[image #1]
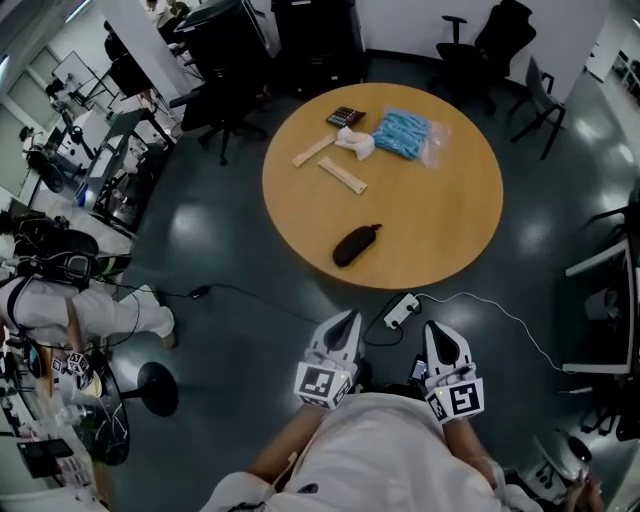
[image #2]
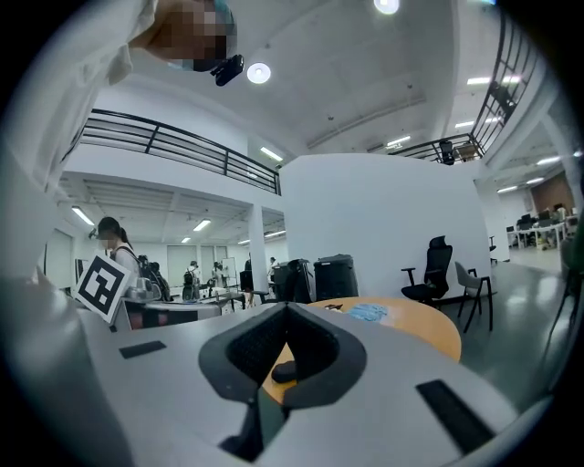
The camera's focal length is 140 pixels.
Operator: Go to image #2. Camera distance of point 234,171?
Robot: 2.62 m
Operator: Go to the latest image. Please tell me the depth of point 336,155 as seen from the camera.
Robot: 2.63 m
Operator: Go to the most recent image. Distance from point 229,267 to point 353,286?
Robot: 4.89 m
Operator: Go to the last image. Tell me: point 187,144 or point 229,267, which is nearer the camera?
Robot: point 187,144
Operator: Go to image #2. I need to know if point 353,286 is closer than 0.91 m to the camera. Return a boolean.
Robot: false
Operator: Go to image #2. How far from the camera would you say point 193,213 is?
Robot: 2.98 m
